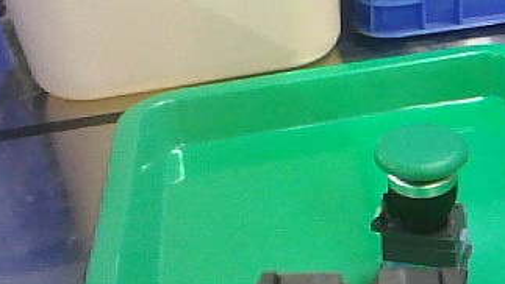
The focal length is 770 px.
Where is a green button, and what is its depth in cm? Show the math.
Pixel: (411, 153)
Endpoints: (376, 153), (468, 153)
Size in pixels = 468 - 376 = 92 px
True size ≈ 3.6 cm
Distance = focal length * true size / size in pixels = 770 * 3.6 / 92 = 30.1 cm
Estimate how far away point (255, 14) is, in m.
0.525
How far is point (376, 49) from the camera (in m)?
0.583
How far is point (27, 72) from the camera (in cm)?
58.0
